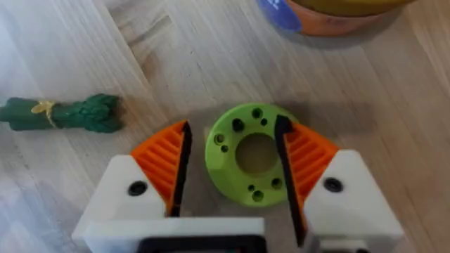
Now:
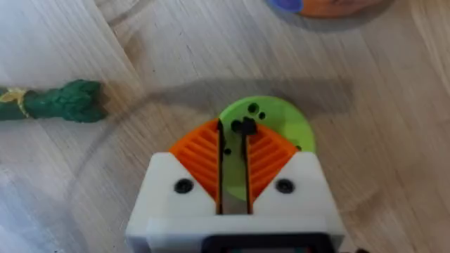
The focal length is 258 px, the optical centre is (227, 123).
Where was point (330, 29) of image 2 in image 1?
[332, 46]
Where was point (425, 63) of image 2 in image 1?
[430, 78]
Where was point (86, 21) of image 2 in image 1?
[109, 42]
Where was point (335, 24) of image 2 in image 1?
[338, 42]
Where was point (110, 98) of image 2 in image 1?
[126, 110]
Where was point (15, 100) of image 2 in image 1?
[44, 111]
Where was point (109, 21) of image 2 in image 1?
[128, 42]
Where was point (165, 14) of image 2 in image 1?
[178, 35]
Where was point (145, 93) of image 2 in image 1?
[158, 106]
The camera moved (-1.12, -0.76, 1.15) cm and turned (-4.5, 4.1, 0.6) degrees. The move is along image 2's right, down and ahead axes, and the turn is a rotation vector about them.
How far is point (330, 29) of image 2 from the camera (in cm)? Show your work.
Match in image 1: (332, 46)
Lens distortion: small
Without the rotation = (332, 46) rotated by (4.5, -4.1, -0.6) degrees = (313, 25)
Disparity in x = 313 - 330 = -17 px
Pixels from centre = 313 - 227 = 86 px
Depth = (focal length * move right - pixels from centre * move ahead) / disparity = (258 * (-1.12) - 86 * 1.15) / (-17) = (-288.96 - 98.9) / (-17) = -387.86 / (-17) = 22.8 cm
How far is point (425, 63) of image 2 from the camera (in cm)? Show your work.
Match in image 1: (430, 78)
Lens distortion: small
Without the rotation = (430, 78) rotated by (4.5, -4.1, -0.6) degrees = (404, 58)
Disparity in x = 404 - 425 = -21 px
Pixels from centre = 404 - 227 = 177 px
Depth = (focal length * move right - pixels from centre * move ahead) / disparity = (258 * (-1.12) - 177 * 1.15) / (-21) = (-288.96 - 203.55) / (-21) = -492.51 / (-21) = 23.5 cm
